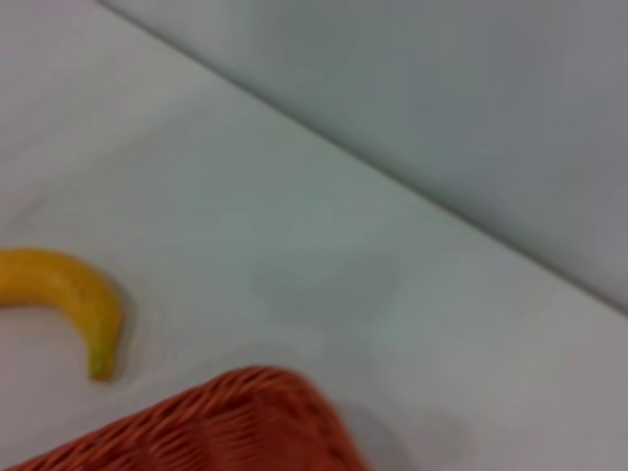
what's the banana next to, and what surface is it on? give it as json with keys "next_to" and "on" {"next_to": "basket", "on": "white surface"}
Find the depth of the spot at (244,25). Use cm. 44.6 cm
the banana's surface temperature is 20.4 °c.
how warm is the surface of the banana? 20.4 °c
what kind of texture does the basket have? it has a woven texture with a braided-looking rim.
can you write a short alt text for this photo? blurry banana beside a red basket
Nearer to camera: the spot at (322,281), or the basket located at (222,422)? The basket located at (222,422)
